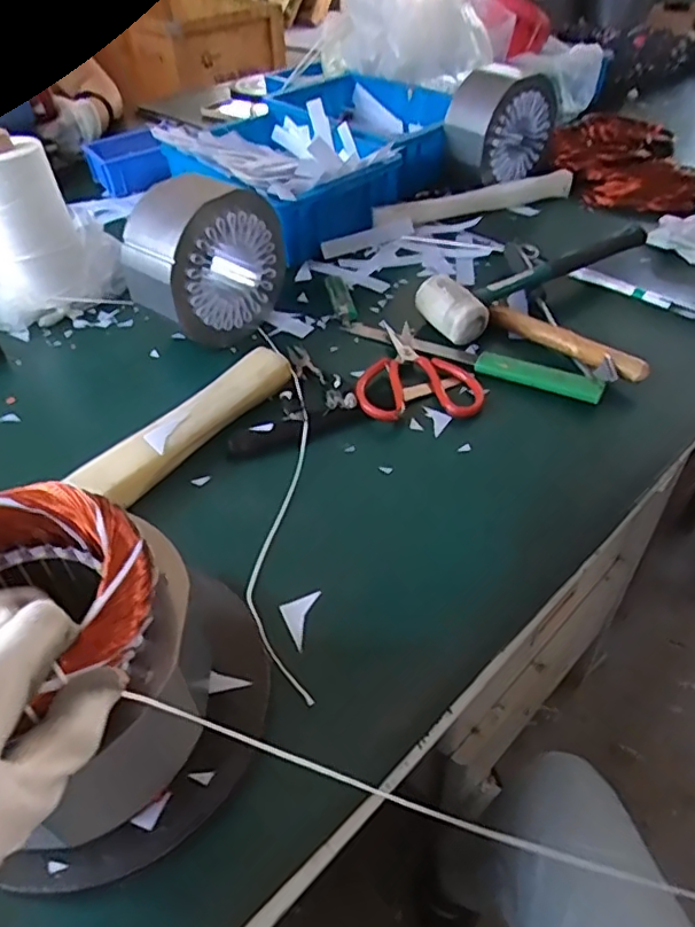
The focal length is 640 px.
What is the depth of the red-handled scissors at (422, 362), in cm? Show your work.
Opposite edges: (373, 363), (471, 418)
Physical span across the line of sight ≈ 10.9 cm
Span in the image = √((471 − 373)² + (418 − 363)²) = 112 px
Distance = focal length × physical span ÷ span in the image = 640 × 10.9 ÷ 112 = 62.3 cm
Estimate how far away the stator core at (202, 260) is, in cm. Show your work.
Opposite edges: (202, 175), (202, 345)
Physical span across the line of sight ≈ 16.8 cm
Span in the image = 345 − 175 = 170 px
Distance = focal length × physical span ÷ span in the image = 640 × 16.8 ÷ 170 = 63.2 cm
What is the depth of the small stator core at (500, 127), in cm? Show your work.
Opposite edges: (485, 69), (485, 185)
Physical span across the line of sight ≈ 15.6 cm
Span in the image = 185 − 69 = 116 px
Distance = focal length × physical span ÷ span in the image = 640 × 15.6 ÷ 116 = 86.1 cm
